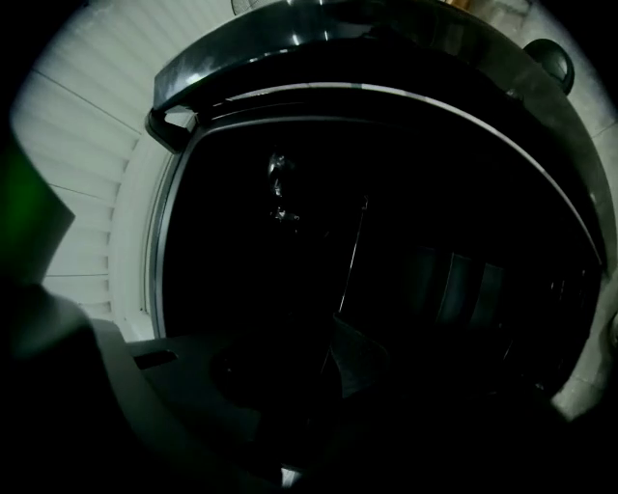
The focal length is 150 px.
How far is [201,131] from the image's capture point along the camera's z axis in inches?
3.30

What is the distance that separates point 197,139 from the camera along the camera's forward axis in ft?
0.280

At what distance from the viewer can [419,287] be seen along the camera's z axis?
0.315 metres

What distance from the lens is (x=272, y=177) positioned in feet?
0.366

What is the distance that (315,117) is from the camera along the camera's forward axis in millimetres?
68

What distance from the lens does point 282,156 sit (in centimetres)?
10.3

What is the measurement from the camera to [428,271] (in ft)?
1.017

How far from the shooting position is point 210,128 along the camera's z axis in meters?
0.082

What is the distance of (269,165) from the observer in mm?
107
